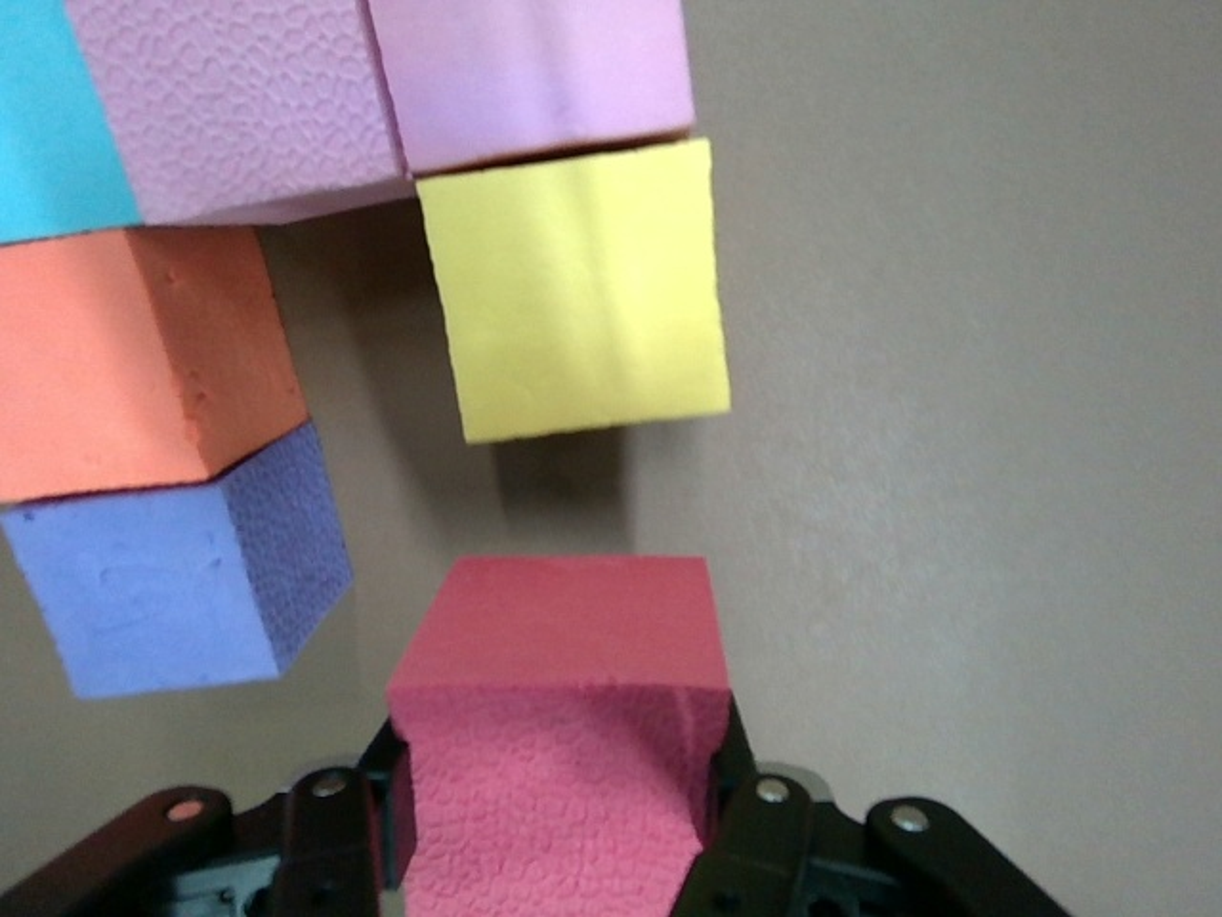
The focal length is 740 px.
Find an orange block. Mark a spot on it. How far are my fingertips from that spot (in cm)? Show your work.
Where the fingertips would meet: at (570, 746), depth ≈ 16.4 cm
Orange block: at (146, 363), depth ≈ 17.9 cm
Forward = object depth - fingertip depth = 17.9 - 16.4 = 1.5 cm
Right of the fingertips ≈ -10.5 cm
Down from the fingertips ≈ -8.7 cm
Straight-line distance = √(forward² + right² + down²) = √(1.5² + (-10.5)² + (-8.7)²) = 13.7 cm
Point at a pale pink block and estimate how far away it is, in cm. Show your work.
Position in the image: (506, 77)
Edge pixels: (390, 87), (686, 52)
Apparent span = √((686 - 390)² + (87 - 52)²) = 298 px
Real span ≈ 6.0 cm
Depth = focal length · real span / apparent span = 740 · 6.0 / 298 = 14.9 cm
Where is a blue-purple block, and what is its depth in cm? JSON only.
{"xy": [197, 583], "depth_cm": 19.8}
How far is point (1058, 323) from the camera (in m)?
0.215
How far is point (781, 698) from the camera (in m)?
0.264
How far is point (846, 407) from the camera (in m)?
0.227
